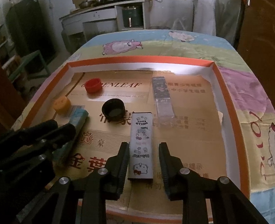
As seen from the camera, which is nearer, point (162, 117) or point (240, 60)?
point (162, 117)

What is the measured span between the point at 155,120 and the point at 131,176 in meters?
0.07

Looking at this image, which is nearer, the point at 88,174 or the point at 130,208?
the point at 130,208

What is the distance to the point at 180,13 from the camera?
136.2 centimetres

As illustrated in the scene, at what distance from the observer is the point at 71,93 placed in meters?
0.22

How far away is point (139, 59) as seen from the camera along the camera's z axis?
220 mm

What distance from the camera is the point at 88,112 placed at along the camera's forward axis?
0.18m

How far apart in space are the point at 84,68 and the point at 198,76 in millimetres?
227

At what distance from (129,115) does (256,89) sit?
0.836ft

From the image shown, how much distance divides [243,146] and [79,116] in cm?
19.7

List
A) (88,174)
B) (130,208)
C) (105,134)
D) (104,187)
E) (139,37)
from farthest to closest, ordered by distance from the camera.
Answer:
1. (139,37)
2. (105,134)
3. (88,174)
4. (130,208)
5. (104,187)

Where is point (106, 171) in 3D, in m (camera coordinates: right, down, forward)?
(-0.021, 0.038, 0.077)

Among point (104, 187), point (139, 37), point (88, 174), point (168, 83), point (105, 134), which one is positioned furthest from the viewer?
point (139, 37)

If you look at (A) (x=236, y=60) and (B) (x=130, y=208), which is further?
(A) (x=236, y=60)

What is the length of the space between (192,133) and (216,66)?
123mm

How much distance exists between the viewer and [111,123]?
0.17 metres

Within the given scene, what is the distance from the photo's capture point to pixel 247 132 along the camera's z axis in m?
0.14

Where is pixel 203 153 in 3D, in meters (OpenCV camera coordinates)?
(0.073, 0.046, 0.128)

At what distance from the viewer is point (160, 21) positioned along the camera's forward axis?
4.971 feet

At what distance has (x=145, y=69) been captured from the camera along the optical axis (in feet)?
0.76

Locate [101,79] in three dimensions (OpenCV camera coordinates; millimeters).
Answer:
(-68, -60, 235)

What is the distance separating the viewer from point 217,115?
15.4 cm

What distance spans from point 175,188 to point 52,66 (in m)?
2.50
